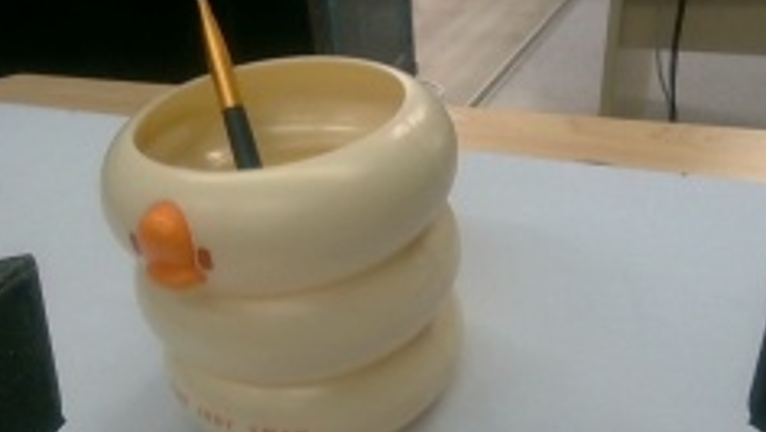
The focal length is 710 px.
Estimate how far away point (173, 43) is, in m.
1.516
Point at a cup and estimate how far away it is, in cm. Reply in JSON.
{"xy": [293, 251], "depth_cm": 17.3}
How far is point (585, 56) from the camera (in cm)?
237.7
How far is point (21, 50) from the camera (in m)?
1.417
